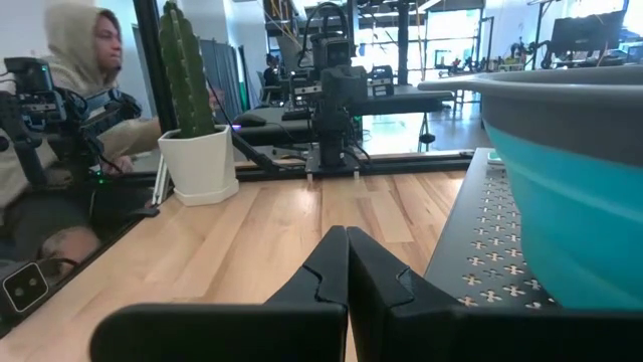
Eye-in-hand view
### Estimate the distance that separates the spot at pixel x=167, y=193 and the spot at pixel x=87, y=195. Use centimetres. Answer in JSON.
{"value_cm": 20.3}

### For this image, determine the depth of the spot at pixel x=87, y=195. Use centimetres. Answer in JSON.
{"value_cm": 74.6}

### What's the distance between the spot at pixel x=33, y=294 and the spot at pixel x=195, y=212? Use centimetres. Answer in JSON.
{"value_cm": 27.2}

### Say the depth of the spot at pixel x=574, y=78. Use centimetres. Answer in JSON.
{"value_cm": 16.6}

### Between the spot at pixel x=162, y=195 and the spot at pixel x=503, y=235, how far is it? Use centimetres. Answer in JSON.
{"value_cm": 67.3}

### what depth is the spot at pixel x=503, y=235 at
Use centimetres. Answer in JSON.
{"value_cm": 17.2}

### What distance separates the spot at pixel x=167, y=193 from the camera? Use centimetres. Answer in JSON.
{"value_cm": 71.4}

